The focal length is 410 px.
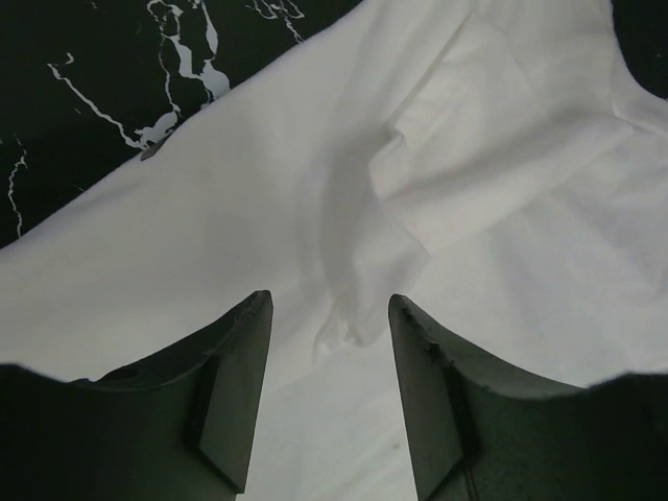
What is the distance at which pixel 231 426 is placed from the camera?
9.7 centimetres

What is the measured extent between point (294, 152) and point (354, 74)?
1.89 inches

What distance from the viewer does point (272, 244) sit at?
0.638 feet

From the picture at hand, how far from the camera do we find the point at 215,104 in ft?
0.58

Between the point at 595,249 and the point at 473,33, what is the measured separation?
6.14 inches

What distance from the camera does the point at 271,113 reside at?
0.18 metres

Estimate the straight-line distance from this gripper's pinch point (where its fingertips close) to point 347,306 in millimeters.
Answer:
60

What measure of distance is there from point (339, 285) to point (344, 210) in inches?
1.49

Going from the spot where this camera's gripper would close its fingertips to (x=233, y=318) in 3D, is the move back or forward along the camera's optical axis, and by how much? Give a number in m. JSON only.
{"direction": "back", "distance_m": 0.033}

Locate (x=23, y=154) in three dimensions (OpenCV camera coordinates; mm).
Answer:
(-129, -41, 167)

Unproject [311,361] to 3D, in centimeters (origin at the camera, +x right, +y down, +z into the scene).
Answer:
(-1.2, 5.6, 21.1)

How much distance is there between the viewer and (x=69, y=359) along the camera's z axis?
17.3cm

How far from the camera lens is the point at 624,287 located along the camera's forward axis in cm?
27.1

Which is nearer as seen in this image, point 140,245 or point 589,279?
point 140,245

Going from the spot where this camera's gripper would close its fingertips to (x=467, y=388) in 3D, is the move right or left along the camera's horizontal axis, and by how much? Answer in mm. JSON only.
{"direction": "right", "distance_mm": 25}

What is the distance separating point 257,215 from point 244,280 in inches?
1.22

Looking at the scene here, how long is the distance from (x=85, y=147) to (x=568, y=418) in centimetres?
19.6

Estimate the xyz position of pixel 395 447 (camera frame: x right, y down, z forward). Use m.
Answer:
(0.034, 0.112, 0.234)

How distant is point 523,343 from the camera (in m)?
0.26

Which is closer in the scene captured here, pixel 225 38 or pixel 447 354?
pixel 447 354

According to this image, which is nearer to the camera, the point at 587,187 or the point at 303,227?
the point at 303,227

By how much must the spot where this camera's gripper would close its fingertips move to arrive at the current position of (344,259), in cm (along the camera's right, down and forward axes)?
(0.7, -1.7, 5.6)

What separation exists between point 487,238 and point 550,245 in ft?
0.15

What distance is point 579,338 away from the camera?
268 mm

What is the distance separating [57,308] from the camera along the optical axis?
0.544 feet

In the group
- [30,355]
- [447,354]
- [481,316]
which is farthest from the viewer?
[481,316]

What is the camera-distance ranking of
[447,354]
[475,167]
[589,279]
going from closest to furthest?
[447,354] → [475,167] → [589,279]
